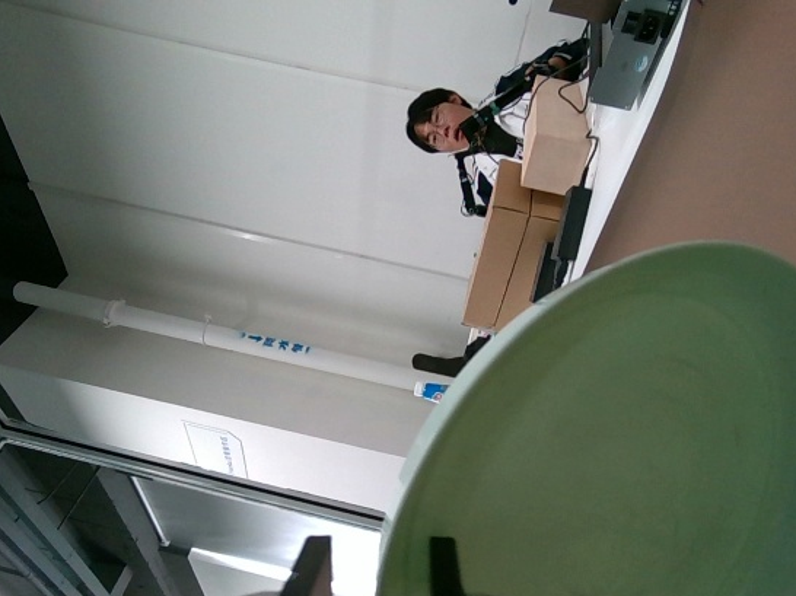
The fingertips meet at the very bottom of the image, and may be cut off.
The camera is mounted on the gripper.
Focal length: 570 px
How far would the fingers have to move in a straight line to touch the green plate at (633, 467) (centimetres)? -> 8.6
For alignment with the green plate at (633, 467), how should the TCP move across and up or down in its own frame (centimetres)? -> right 8.0; up 2.6
